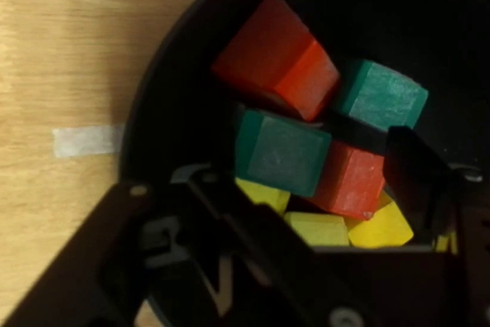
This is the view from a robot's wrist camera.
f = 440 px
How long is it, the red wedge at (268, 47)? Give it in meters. 0.044 meters.
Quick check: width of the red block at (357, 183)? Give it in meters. Roughly 0.026 meters.
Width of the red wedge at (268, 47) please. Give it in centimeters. The red wedge at (268, 47): about 3.1 centimeters.
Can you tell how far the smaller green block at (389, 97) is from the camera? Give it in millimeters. About 175 millimeters.
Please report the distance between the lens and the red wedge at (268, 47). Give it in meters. Maybe 0.163 meters.
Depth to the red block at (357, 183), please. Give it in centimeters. About 17.3 centimeters from the camera.
